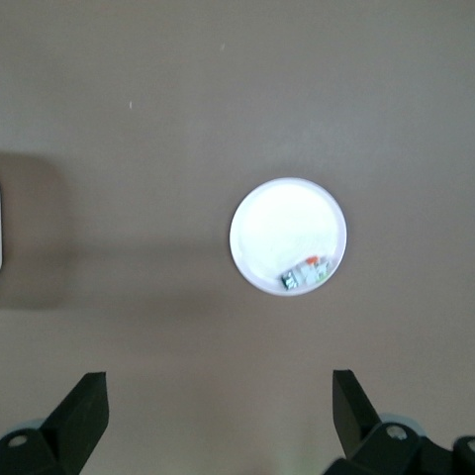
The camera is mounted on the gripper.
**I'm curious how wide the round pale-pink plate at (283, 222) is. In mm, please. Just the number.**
189

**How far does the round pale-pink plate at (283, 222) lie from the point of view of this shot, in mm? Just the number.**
620

